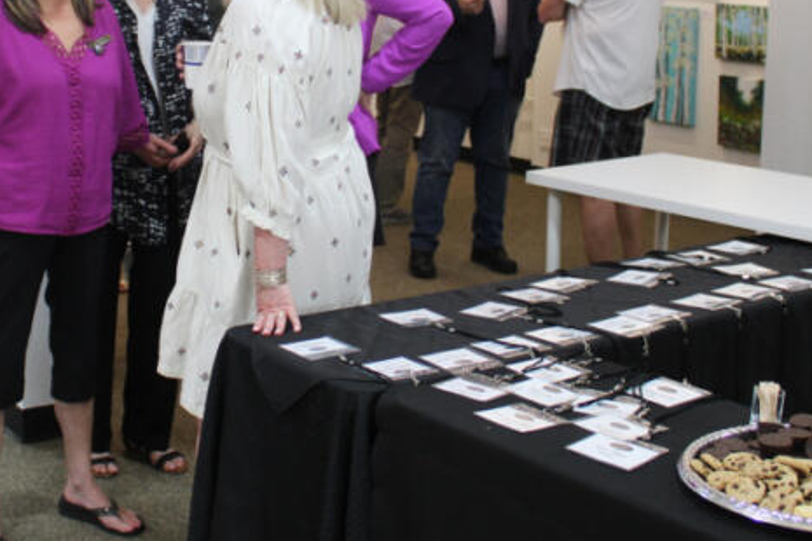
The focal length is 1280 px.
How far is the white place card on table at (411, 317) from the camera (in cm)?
231.7
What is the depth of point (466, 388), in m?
1.943
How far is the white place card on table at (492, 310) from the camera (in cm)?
237.9
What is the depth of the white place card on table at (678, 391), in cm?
195.2
